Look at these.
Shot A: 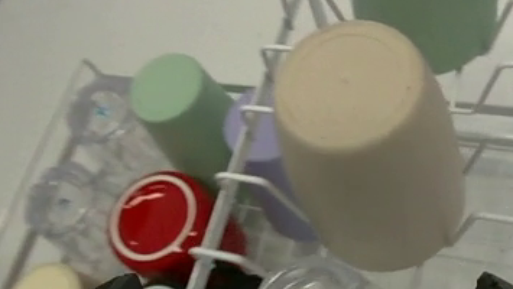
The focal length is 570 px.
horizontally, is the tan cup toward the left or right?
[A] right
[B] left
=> A
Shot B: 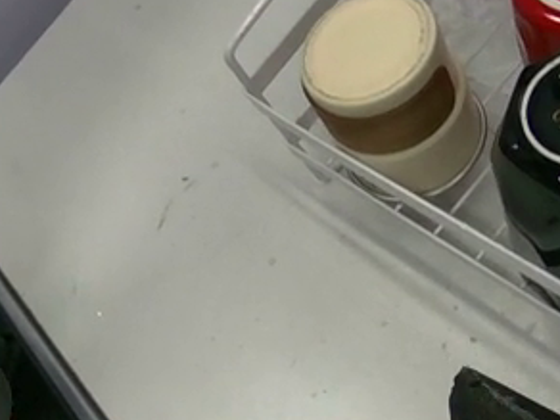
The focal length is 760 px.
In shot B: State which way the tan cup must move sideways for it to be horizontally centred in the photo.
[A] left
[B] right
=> A
